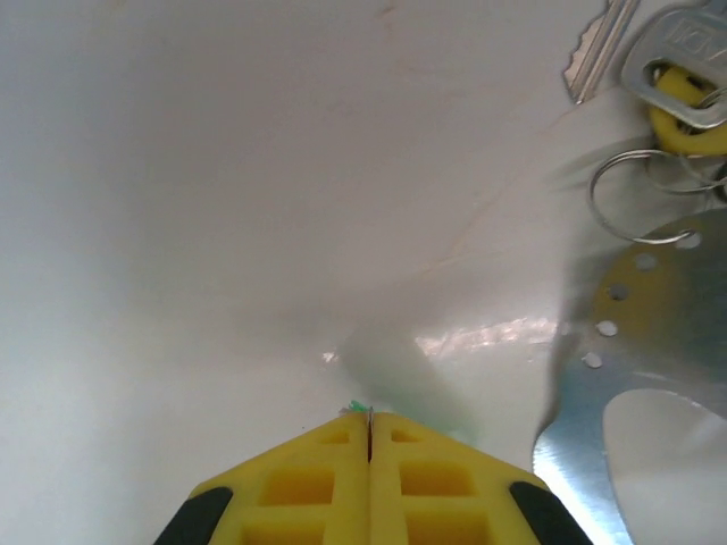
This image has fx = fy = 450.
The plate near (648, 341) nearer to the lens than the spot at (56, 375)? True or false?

True

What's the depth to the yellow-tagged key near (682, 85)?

3.8 inches

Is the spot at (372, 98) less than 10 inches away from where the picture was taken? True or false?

True

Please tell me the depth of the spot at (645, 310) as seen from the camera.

4.1 inches

